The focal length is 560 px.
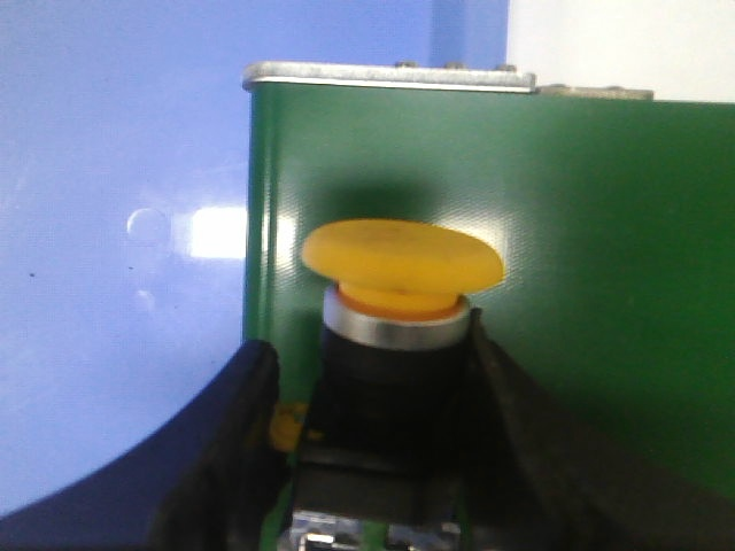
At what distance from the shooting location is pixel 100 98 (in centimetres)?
22.4

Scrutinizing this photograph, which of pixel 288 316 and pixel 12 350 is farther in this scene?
pixel 12 350

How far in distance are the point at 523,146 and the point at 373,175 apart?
0.042m

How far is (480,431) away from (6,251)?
0.209 metres

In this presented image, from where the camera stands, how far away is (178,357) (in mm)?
225

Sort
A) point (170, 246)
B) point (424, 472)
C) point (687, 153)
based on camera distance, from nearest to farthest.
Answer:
point (424, 472) → point (687, 153) → point (170, 246)

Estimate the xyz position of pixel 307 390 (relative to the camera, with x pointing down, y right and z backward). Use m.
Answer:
(0.040, -0.017, -0.160)

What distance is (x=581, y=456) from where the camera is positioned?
75mm

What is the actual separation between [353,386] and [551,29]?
17.8cm

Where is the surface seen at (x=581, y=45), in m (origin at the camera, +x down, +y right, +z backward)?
(-0.081, 0.084, -0.223)

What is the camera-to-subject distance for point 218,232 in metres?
0.224

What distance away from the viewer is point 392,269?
105 millimetres

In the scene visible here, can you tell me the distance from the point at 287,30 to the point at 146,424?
16.5 centimetres

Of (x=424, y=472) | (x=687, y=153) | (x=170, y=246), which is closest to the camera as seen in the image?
(x=424, y=472)

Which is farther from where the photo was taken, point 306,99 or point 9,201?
point 9,201

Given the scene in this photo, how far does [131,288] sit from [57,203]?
4.4 centimetres

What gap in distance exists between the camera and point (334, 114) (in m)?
0.157

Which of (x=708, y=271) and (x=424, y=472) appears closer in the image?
(x=424, y=472)

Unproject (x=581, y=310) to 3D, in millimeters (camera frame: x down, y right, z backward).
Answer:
(17, 59, -157)

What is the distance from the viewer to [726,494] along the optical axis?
15.8 centimetres

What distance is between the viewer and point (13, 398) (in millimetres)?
227

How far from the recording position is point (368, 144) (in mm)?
157

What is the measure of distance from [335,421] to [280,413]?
1.3cm
